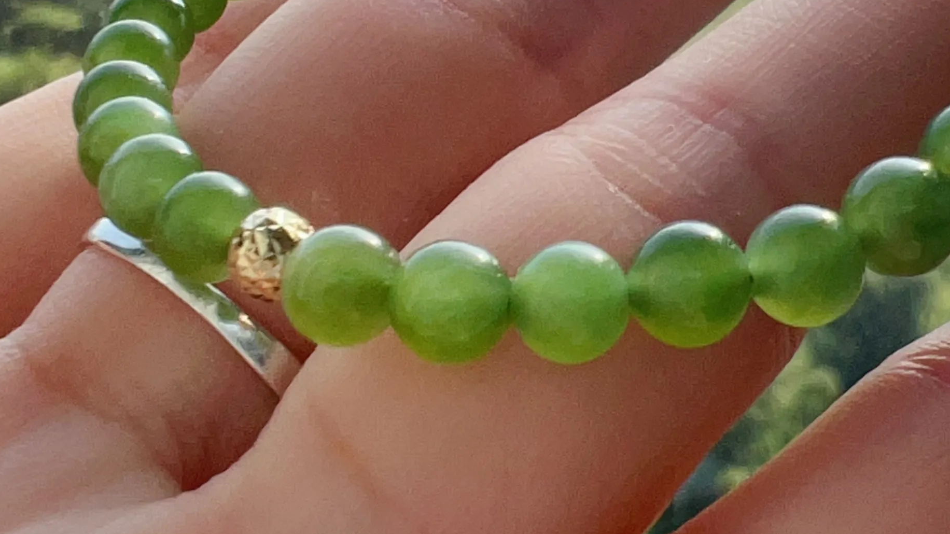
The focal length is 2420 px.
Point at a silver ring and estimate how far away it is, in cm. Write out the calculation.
Position in the image: (205, 306)
Edge pixels: (97, 223), (296, 375)
Size in pixels = √((296 − 97)² + (375 − 223)²) = 250 px
Physical size ≈ 1.3 cm
Depth = focal length × physical size / size in pixels = 2420 × 1.3 / 250 = 12.6 cm
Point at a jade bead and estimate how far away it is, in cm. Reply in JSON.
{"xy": [570, 303], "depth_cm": 11.4}
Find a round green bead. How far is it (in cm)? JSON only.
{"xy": [451, 303], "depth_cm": 11.4}
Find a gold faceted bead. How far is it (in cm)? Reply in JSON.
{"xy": [265, 250], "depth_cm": 12.1}
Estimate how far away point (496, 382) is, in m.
0.116
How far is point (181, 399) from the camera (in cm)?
12.1
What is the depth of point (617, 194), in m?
0.122
